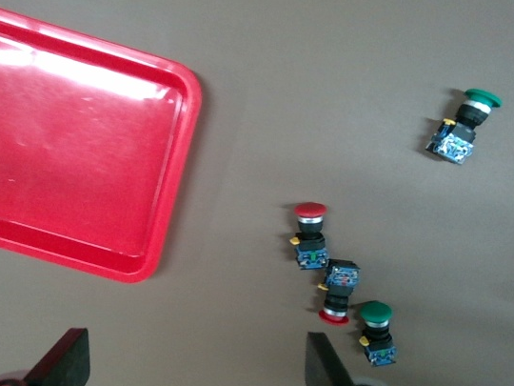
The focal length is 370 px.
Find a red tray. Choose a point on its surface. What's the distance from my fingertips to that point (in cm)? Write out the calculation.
Where the fingertips would meet: pixel (197, 353), depth ≈ 16.4 cm
Red tray: pixel (53, 131), depth ≈ 43.9 cm
Forward = object depth - fingertip depth = 43.9 - 16.4 = 27.5 cm
Right of the fingertips ≈ -19.0 cm
Down from the fingertips ≈ -16.1 cm
Distance = √(forward² + right² + down²) = √(27.5² + (-19.0)² + (-16.1)²) = 37.1 cm
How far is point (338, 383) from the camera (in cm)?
11.6
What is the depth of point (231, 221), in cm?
46.5
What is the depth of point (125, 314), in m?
0.500
